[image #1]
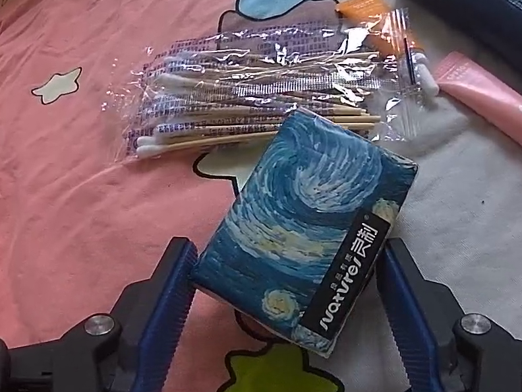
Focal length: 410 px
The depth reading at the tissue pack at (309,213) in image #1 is 112 mm.
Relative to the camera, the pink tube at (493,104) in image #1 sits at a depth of 144 mm.
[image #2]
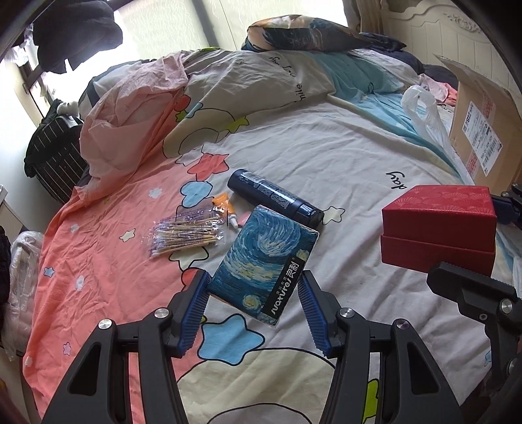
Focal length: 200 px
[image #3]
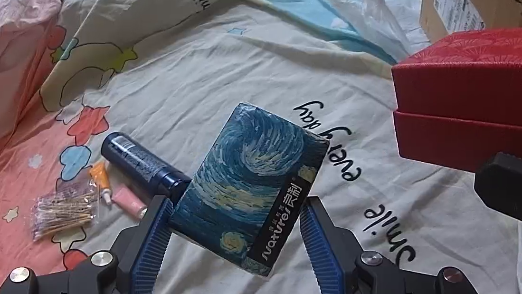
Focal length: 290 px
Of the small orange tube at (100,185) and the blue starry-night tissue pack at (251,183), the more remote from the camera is the small orange tube.
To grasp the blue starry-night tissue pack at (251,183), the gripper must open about 44 mm.
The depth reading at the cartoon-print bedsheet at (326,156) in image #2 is 294 mm.
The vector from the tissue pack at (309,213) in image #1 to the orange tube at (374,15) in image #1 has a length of 114 mm.
